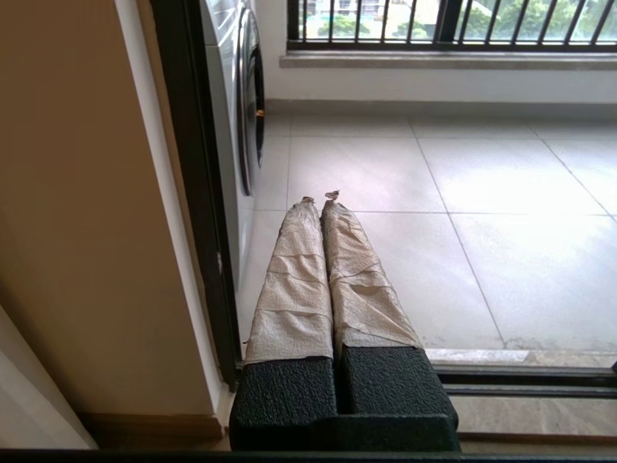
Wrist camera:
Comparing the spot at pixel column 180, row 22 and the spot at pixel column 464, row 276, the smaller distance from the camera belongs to the spot at pixel column 180, row 22.
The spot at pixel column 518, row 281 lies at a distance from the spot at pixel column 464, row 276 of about 16.4 cm.
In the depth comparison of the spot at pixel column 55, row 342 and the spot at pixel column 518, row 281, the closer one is the spot at pixel column 55, row 342.
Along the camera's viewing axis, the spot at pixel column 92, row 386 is 91.4 cm out.
